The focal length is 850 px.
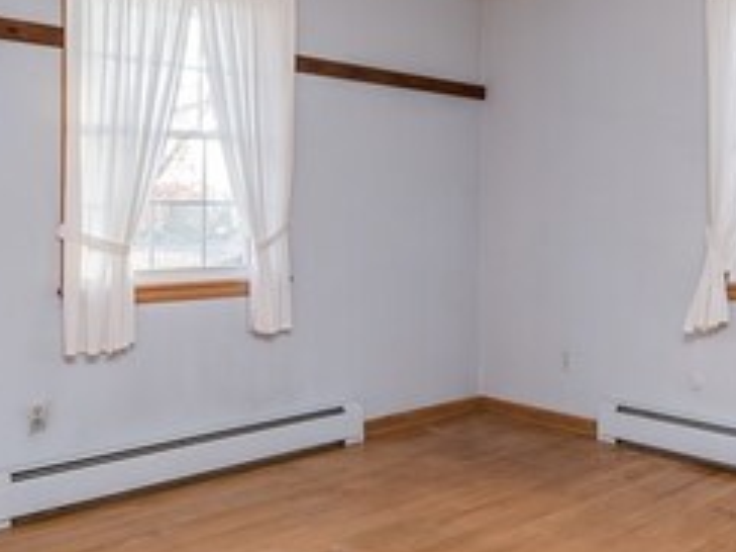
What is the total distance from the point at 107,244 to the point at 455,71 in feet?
7.99

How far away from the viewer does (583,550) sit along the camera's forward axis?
319cm

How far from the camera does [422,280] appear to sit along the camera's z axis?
5.21 meters

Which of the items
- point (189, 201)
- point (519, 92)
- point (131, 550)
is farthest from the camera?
point (519, 92)

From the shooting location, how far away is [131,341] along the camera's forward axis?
4.08 meters

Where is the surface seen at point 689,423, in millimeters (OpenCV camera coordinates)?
(1670, 761, 4203)

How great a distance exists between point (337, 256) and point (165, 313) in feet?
3.32

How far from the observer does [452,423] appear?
526 centimetres

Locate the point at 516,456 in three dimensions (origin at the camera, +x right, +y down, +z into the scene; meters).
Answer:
(0.81, 0.95, 4.48)

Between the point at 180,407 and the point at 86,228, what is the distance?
3.21 ft

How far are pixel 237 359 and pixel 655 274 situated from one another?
225 centimetres

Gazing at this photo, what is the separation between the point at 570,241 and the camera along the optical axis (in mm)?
4901

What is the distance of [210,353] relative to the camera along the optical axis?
14.5 ft

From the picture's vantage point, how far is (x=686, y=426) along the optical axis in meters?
4.21

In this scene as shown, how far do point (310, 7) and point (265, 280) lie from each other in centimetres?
150

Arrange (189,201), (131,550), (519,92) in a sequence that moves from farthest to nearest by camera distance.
(519,92) > (189,201) > (131,550)

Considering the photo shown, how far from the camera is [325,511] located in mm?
3787

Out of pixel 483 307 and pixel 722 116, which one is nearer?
pixel 722 116

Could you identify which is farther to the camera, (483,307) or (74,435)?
(483,307)

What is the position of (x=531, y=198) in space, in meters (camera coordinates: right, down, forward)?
(1.03, -0.48, 5.13)

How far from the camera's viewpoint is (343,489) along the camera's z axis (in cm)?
408

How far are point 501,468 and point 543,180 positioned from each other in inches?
70.0

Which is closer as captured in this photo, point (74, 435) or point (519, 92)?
point (74, 435)
